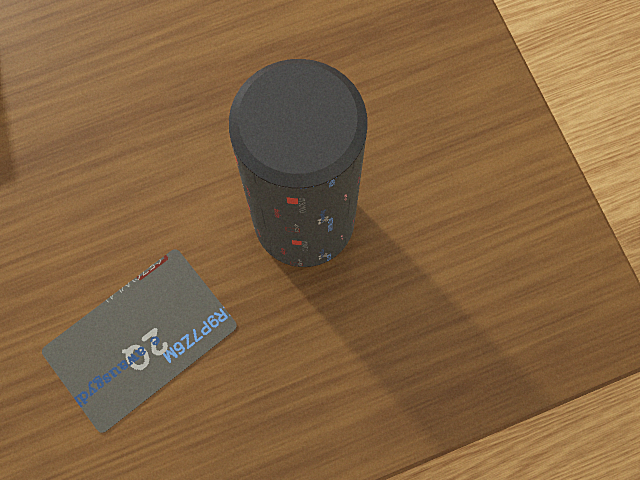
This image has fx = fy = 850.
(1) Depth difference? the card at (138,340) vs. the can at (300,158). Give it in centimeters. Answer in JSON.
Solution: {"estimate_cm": 11.6}
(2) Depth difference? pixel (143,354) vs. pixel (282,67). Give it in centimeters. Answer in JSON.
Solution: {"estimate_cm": 10.4}
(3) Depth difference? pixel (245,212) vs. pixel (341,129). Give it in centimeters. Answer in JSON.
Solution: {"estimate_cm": 13.2}
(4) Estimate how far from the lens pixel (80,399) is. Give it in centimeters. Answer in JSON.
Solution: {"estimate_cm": 42.3}
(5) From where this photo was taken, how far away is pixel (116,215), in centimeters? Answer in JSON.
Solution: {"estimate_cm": 44.9}
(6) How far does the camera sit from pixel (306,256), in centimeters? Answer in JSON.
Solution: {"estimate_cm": 41.6}
